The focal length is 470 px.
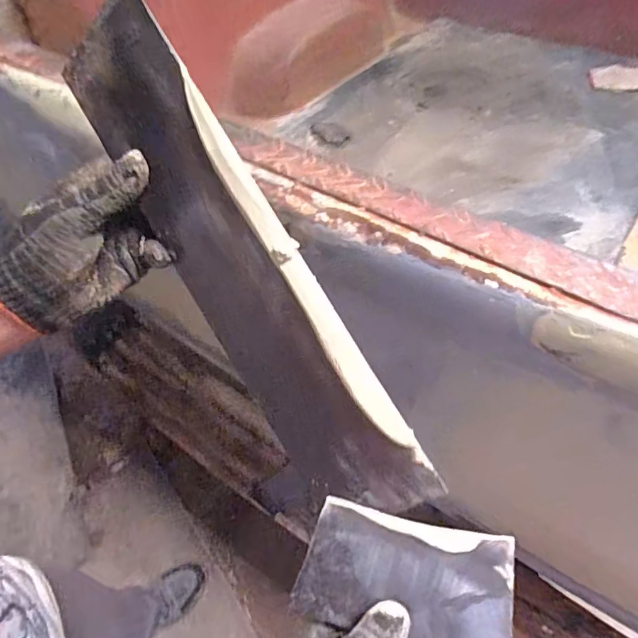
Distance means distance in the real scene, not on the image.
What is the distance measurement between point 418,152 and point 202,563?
1162mm

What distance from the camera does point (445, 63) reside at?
1343 mm

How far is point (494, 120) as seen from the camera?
1.206 metres

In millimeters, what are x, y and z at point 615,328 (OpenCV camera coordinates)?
(198, 6, 300)

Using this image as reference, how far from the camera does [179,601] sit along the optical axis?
1.111m

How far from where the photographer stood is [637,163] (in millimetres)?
1025

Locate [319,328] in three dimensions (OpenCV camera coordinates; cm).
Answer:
(0.1, 0.5, 27.4)

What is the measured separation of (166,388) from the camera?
41.63 inches

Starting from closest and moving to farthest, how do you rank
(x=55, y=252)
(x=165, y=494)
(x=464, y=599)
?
(x=464, y=599)
(x=55, y=252)
(x=165, y=494)

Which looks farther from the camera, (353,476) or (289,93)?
(289,93)

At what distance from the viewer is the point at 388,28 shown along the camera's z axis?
4.549ft

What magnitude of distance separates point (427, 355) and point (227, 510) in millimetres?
1054

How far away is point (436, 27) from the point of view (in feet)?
4.595

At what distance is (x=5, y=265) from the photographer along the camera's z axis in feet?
0.972

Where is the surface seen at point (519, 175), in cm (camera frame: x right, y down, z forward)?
(48.7, -35.0, 108.5)

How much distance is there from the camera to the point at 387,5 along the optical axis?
1.355m

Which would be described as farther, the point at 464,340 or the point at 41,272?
the point at 464,340

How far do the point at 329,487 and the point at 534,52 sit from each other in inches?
58.01

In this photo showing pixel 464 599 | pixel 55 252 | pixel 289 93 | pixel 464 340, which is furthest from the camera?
pixel 289 93

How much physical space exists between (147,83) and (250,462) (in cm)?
84.1

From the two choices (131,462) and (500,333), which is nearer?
(500,333)

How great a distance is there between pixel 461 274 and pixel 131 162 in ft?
0.779

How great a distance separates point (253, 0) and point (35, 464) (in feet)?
4.186
